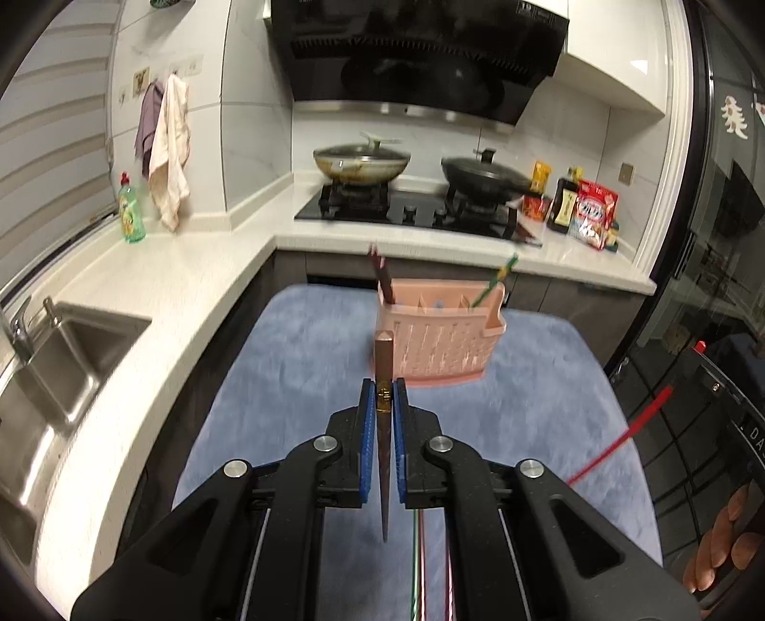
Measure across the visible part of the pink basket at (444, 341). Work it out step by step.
Real size: about 15.8 cm
Edge pixels: (439, 384), (443, 281)
Size in pixels = sqrt((443 - 439)^2 + (384 - 281)^2) = 103 px
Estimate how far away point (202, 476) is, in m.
0.27
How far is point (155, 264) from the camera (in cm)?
55.1
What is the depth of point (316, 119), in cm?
101.9
